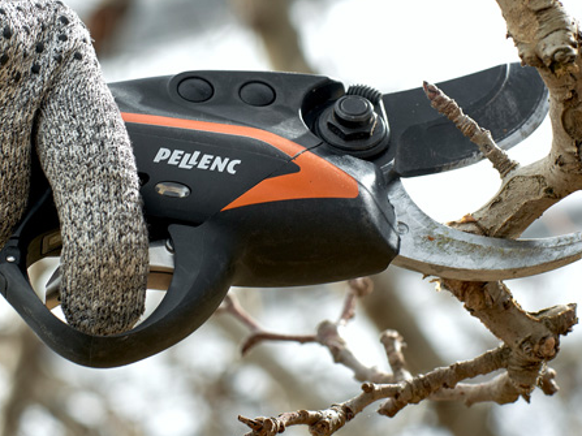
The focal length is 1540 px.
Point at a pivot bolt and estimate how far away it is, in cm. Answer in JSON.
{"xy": [353, 125], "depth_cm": 54.4}
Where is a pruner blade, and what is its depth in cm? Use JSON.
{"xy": [471, 247], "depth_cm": 52.5}
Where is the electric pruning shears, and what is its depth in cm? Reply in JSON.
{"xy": [284, 194], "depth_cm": 52.0}
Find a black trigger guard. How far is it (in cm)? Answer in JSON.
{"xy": [146, 336], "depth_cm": 49.0}
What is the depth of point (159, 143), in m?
0.540
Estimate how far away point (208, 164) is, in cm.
53.1
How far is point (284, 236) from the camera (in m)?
0.515
